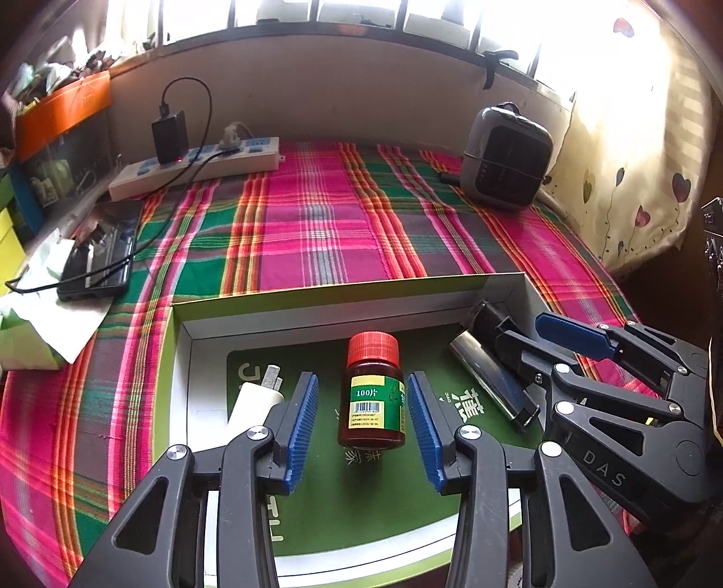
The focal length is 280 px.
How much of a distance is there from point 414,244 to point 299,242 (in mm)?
101

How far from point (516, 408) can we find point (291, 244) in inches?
8.01

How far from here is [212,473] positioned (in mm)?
63

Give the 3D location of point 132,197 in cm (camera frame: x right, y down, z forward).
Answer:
(-29.8, -14.4, 25.1)

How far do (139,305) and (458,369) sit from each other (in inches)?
9.21

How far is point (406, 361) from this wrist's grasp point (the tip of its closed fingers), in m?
0.045

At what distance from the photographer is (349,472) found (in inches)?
4.76

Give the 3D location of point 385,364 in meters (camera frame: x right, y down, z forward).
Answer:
(0.012, 0.027, 0.129)

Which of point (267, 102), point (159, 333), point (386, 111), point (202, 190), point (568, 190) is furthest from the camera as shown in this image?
point (568, 190)

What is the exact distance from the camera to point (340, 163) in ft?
1.124

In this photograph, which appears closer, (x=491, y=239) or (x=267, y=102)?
(x=491, y=239)

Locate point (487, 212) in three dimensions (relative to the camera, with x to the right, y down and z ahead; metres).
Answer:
(0.159, -0.119, 0.309)

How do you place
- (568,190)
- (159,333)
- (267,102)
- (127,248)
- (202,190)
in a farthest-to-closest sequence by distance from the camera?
(568,190), (267,102), (202,190), (127,248), (159,333)

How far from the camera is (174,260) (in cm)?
19.1

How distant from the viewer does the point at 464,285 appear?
0.175 metres

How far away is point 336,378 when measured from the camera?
153mm

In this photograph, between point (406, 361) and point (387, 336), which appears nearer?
point (387, 336)

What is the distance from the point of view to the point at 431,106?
1.261 feet

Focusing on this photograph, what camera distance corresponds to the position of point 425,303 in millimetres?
176

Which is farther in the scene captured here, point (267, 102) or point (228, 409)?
point (267, 102)

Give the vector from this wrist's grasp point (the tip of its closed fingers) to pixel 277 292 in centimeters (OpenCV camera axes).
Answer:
(-4.4, -4.3, 1.3)

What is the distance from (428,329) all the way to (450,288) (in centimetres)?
3.2

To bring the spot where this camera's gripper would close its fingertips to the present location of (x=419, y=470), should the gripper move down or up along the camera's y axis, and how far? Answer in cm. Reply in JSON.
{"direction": "down", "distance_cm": 5.0}

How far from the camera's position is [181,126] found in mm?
252

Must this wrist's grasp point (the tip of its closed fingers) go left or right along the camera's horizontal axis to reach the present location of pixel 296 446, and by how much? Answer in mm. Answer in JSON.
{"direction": "left", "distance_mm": 20}

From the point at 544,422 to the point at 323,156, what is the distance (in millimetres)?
401

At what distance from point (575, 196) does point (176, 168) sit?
2.338 ft
